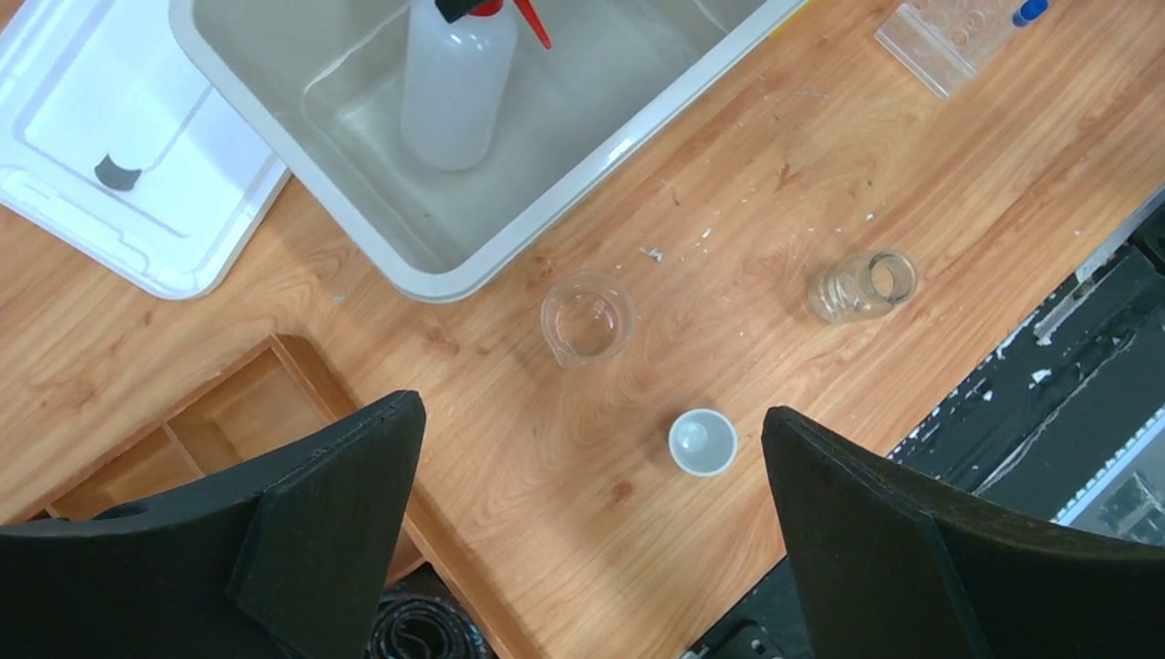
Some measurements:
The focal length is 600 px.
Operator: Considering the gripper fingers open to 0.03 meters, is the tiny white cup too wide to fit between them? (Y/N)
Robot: Y.
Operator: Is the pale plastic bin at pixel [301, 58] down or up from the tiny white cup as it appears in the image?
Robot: up
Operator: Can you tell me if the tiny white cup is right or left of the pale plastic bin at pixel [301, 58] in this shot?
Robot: right
